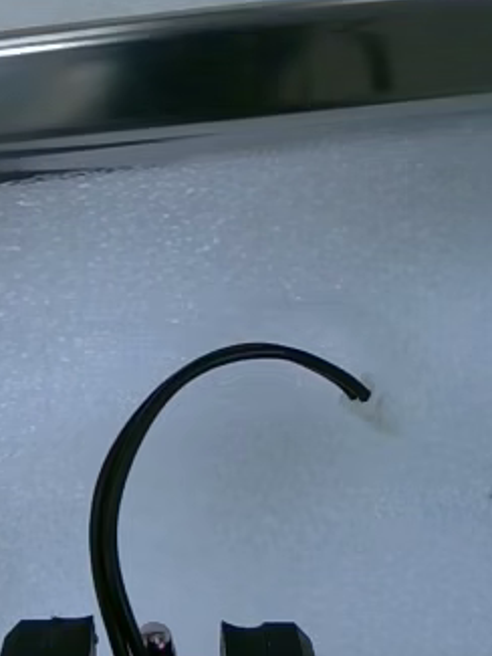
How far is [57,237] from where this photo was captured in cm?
12.0

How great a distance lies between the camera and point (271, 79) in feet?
0.283

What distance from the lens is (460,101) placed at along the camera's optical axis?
9.2cm

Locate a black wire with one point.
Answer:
(107, 517)

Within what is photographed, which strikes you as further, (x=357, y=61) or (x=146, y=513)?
(x=146, y=513)

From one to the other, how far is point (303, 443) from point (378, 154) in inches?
2.01

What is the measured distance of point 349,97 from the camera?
0.290 ft

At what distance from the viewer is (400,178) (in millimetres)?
123

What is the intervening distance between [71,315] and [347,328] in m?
0.045

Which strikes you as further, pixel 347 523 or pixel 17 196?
pixel 347 523

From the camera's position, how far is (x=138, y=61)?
0.083 meters

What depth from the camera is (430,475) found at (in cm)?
14.6

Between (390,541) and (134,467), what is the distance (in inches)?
1.96

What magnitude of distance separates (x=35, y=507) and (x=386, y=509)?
63 mm

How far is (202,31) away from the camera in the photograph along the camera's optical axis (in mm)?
83

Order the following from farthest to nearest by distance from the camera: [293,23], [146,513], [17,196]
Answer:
[146,513], [17,196], [293,23]

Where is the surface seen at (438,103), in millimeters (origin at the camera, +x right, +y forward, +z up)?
(22, 92, 26)

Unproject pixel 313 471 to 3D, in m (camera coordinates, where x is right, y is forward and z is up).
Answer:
(0.012, 0.143, -0.025)
